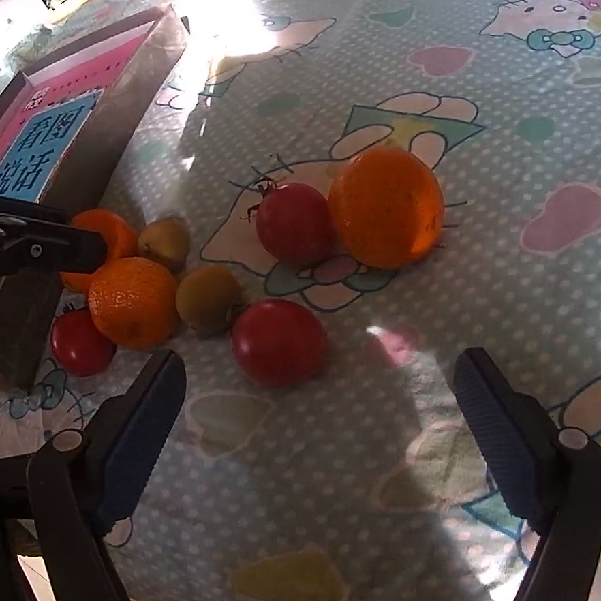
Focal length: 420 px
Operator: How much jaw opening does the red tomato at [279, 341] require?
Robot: 3.0 centimetres
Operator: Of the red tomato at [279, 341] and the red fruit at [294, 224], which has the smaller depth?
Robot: the red tomato
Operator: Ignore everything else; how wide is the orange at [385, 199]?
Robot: 3.9 centimetres
